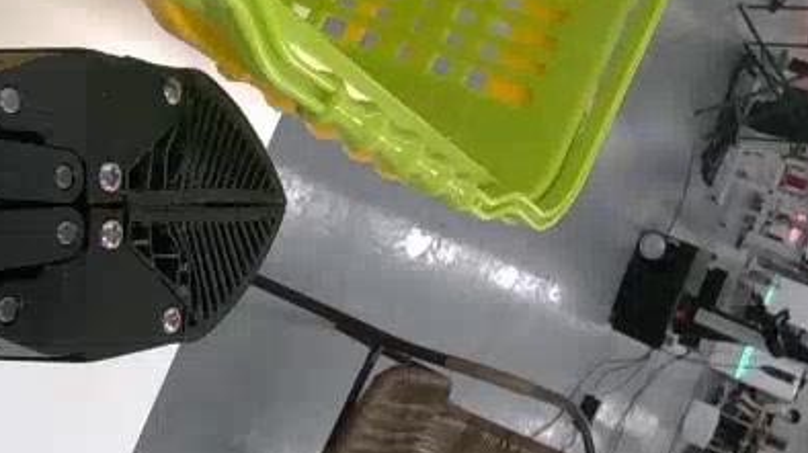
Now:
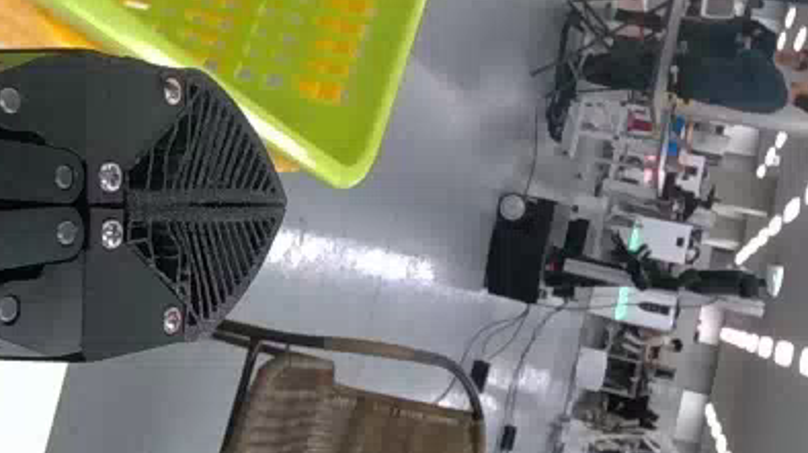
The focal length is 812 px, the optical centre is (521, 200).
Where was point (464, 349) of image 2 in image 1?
[578, 382]
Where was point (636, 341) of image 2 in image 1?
[752, 403]
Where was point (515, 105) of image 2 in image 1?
[672, 142]
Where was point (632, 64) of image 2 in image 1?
[802, 117]
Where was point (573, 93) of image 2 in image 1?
[733, 138]
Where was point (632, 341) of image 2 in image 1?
[748, 403]
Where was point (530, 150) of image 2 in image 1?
[679, 190]
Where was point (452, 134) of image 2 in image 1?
[605, 161]
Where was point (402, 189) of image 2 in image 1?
hidden
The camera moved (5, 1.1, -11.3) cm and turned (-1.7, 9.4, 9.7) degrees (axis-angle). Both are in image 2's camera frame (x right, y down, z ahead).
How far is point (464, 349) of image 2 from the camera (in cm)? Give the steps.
In image 1: (578, 382)
Lens distortion: small
Without the rotation = (578, 382) rotated by (1.7, -9.4, -9.7) degrees = (473, 356)
Disparity in x = 473 - 464 = 9 px, too small to triangulate
Depth by eye ≈ 440.6 cm
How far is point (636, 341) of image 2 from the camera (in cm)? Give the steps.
In image 1: (752, 403)
Lens distortion: small
Without the rotation = (752, 403) rotated by (1.7, -9.4, -9.7) degrees = (640, 342)
Disparity in x = 640 - 636 = 4 px, too small to triangulate
Depth by eye ≈ 845.2 cm
